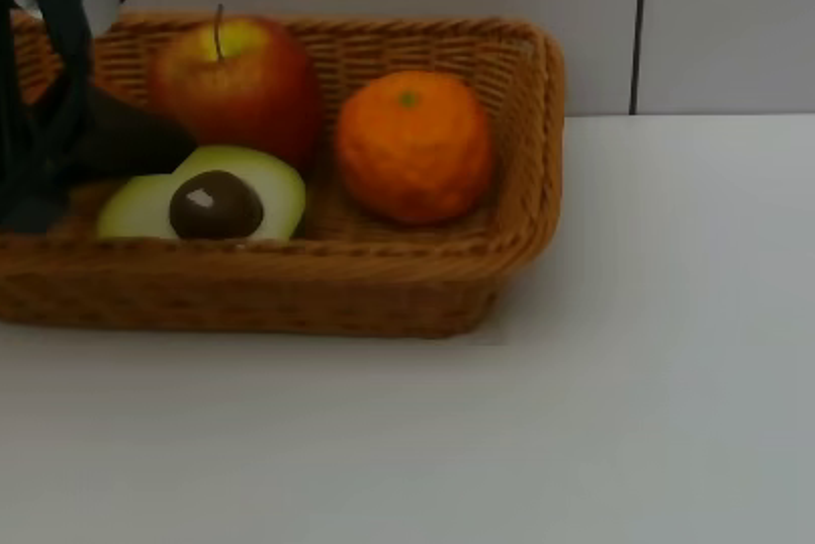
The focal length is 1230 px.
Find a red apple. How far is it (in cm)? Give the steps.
Location: (237, 79)
Edges: (154, 61), (323, 104)
Span in the image = sqrt((323 - 154)^2 + (104 - 61)^2) = 174 px
Actual span: about 8.0 cm
Distance = focal length * actual span / span in the image = 1230 * 8.0 / 174 = 56.6 cm
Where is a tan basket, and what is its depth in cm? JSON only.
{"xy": [358, 276], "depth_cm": 50.2}
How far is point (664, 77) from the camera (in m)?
0.67
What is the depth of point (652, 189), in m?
0.64
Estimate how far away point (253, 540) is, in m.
0.49
